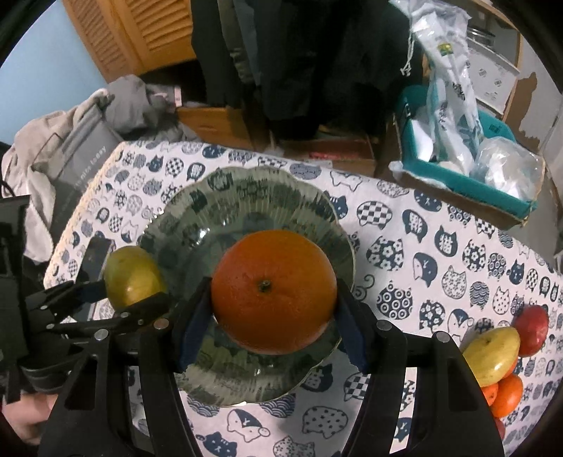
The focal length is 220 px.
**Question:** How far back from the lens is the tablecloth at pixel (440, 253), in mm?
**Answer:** Approximately 187 mm.

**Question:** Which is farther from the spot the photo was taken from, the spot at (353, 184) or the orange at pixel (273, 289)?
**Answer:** The spot at (353, 184) is further.

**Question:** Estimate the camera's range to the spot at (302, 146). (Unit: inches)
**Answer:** It's about 26.4 in away.

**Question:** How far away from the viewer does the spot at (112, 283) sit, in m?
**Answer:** 0.138 m from the camera.

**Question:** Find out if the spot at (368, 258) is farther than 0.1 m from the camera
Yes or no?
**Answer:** yes

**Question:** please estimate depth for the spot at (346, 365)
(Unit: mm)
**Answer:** Estimated at 157 mm.

